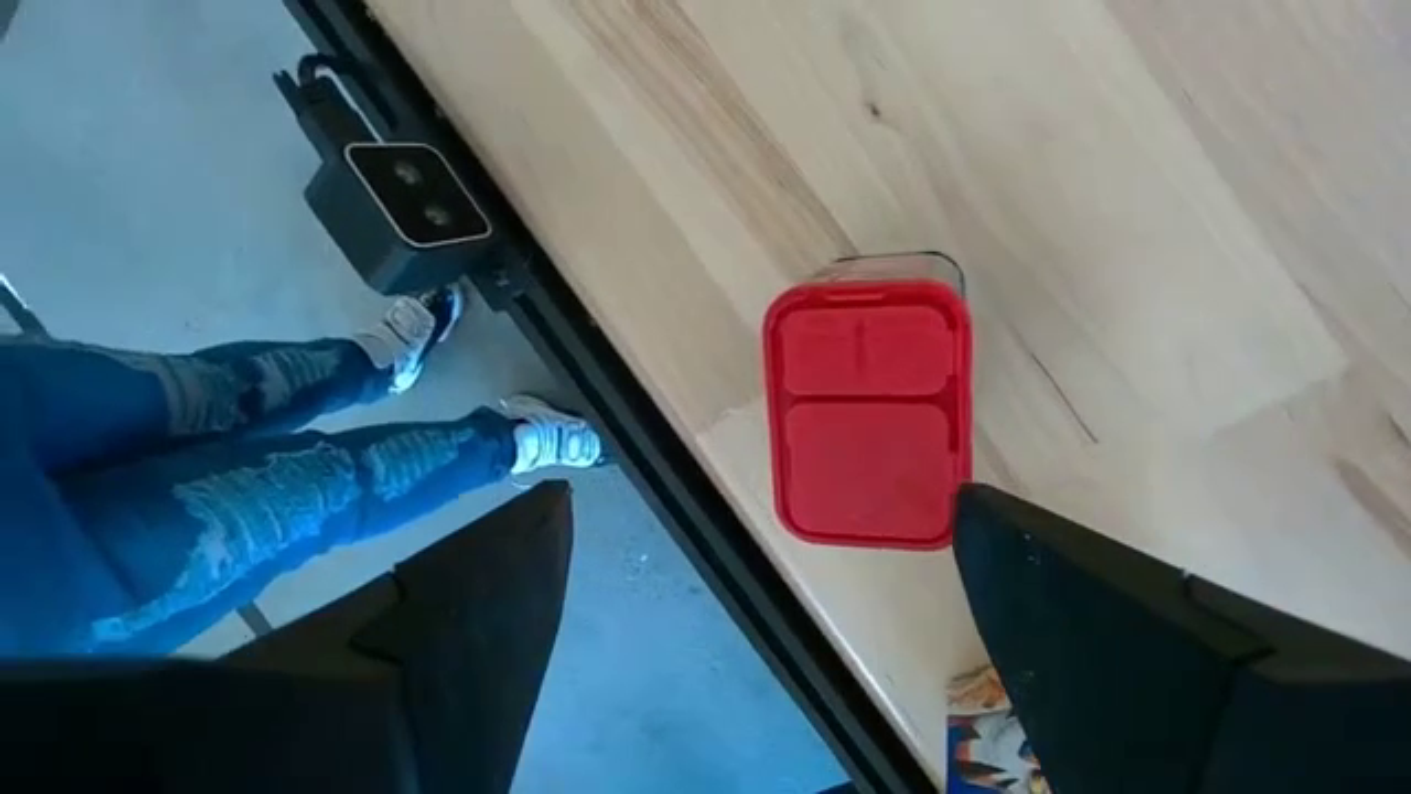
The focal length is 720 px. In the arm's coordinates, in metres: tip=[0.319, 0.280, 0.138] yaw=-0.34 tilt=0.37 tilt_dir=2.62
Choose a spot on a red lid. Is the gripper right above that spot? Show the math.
Red lid: at (865, 338)
Spot straight below the gripper: (847, 395)
Error right in the image ≈ 0.003 m
Error up in the image ≈ 0.014 m
Image right, in the arm's axes = (cos(yaw), sin(yaw)) = (cos(-0.34), sin(-0.34)) = (0.943, -0.333)
Image up, in the arm's axes = (-sin(yaw), cos(yaw)) = (0.333, 0.943)
Move = error right × image right + error up × image up = 0.003 × (0.943, -0.333) + 0.014 × (0.333, 0.943) = (0.007, 0.012) m
Goal = tip + move = (0.319, 0.280) + (0.007, 0.012) = (0.326, 0.292) m
Distance to move = √(0.007² + 0.012²) = 0.014 m
Lined up (within 0.02 m)? 0.014 < 0.02, so yes
